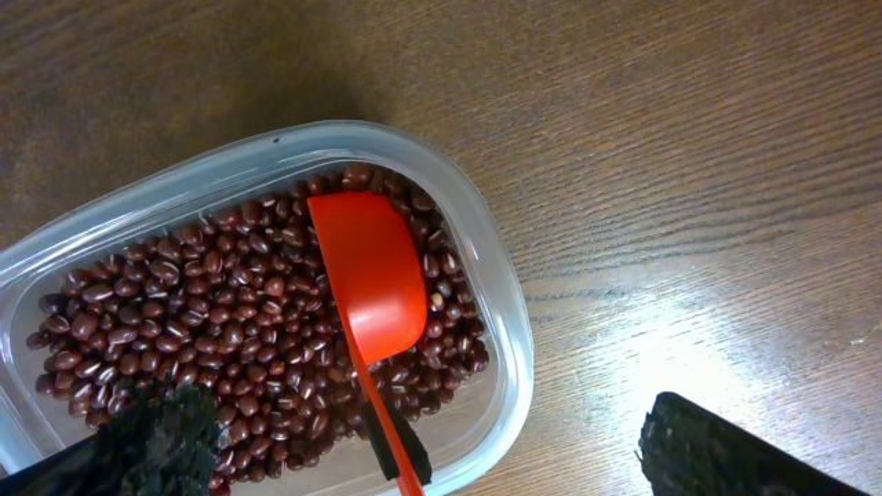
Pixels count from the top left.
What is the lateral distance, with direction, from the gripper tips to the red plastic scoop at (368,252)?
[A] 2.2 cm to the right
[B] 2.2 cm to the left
B
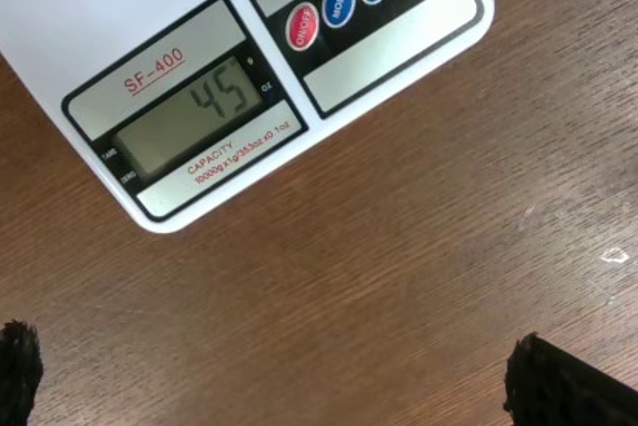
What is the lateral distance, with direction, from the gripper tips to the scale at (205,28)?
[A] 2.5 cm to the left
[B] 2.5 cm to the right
A
